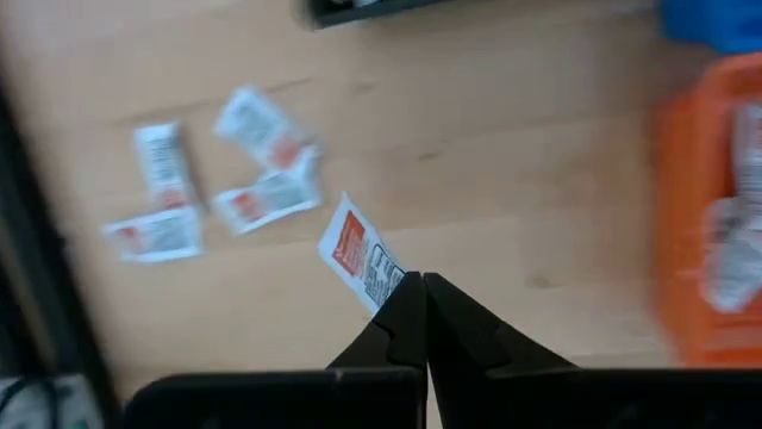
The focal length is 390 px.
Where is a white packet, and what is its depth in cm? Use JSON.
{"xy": [157, 237], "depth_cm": 25.8}
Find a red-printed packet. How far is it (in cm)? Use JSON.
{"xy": [255, 124], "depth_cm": 22.7}
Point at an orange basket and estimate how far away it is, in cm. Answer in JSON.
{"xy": [718, 337], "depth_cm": 19.9}
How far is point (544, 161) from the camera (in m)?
0.209
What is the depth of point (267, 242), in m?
0.247
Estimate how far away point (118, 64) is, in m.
0.232
